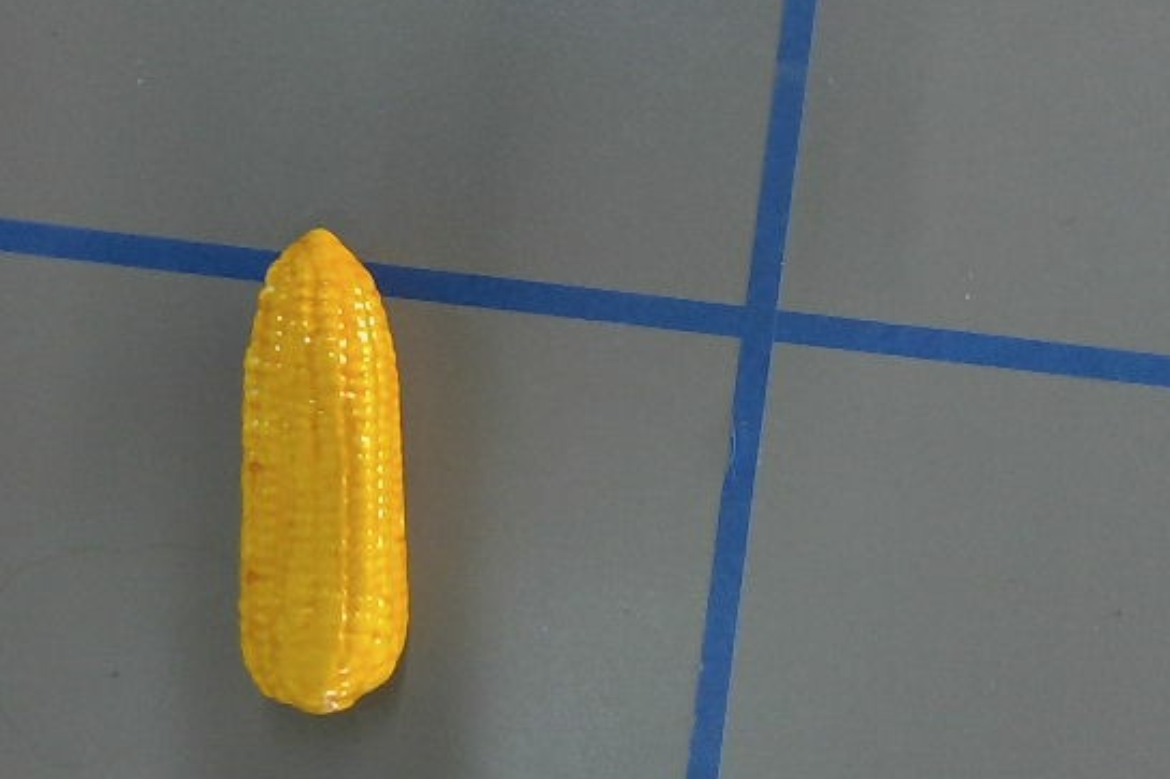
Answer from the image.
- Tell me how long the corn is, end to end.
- 135 mm
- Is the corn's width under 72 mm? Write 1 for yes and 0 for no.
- 1
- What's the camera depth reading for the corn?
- 271 mm
